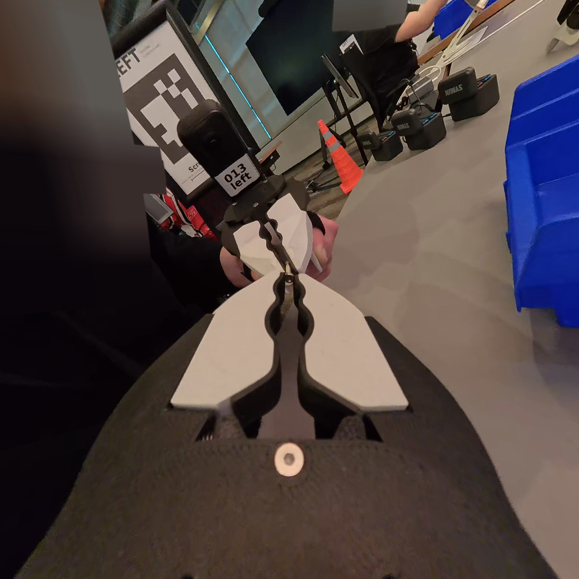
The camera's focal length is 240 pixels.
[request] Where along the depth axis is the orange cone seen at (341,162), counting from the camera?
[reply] Maybe 2.452 m.
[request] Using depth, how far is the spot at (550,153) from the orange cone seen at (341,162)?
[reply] Estimated: 2.506 m.
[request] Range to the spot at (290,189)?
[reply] About 0.221 m from the camera.
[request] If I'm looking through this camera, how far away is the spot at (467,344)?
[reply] Close to 0.195 m.
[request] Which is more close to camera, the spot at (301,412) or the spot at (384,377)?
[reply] Pretty sure it's the spot at (384,377).
